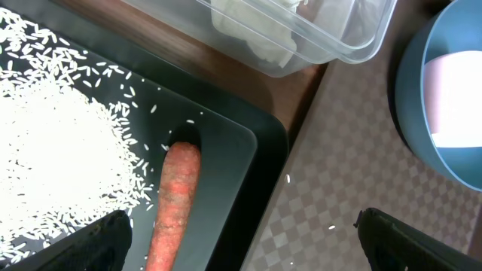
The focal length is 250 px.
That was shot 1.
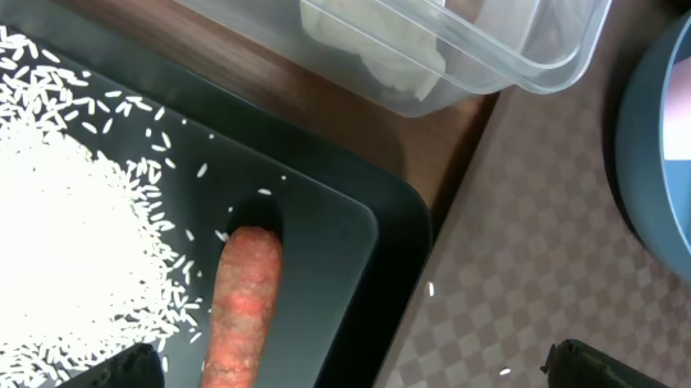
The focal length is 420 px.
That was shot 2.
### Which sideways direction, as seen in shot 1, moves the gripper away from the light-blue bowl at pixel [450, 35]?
left

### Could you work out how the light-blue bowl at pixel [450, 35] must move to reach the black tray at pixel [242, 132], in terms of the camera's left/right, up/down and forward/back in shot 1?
24.3 cm left, 11.5 cm down, 6.8 cm back

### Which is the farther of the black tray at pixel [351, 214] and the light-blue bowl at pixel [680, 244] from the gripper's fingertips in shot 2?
the light-blue bowl

